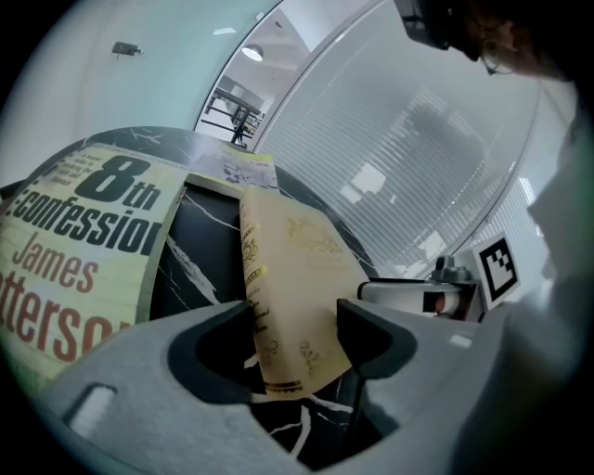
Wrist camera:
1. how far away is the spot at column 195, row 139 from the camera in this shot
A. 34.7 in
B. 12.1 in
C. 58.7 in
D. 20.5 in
B
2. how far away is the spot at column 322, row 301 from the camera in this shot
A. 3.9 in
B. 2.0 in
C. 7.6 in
A
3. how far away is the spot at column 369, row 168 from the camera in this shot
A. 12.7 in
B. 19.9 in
B
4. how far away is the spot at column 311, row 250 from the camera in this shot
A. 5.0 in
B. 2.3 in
A
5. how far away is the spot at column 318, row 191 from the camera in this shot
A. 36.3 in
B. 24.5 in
B
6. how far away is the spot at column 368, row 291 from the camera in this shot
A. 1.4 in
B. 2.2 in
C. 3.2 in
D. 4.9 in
D
